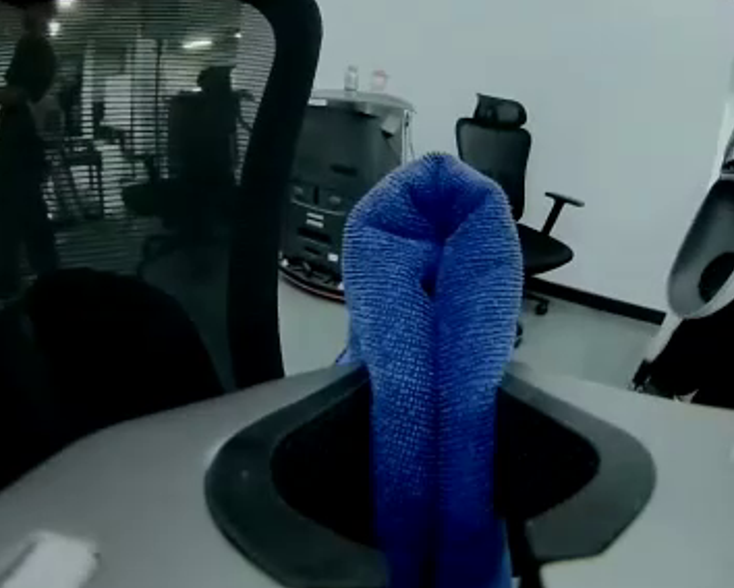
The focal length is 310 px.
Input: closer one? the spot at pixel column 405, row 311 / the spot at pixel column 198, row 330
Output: The spot at pixel column 405, row 311.
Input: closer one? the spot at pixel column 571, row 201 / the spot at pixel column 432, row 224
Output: The spot at pixel column 432, row 224.
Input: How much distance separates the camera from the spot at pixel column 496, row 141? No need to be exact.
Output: 145 cm.
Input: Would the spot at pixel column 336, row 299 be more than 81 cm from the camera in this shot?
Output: Yep.
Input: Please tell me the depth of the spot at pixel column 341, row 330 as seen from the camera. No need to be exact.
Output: 152 cm.
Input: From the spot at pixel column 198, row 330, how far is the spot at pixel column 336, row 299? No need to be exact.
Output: 143 cm.
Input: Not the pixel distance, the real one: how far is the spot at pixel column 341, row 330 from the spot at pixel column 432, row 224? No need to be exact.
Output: 144 cm.
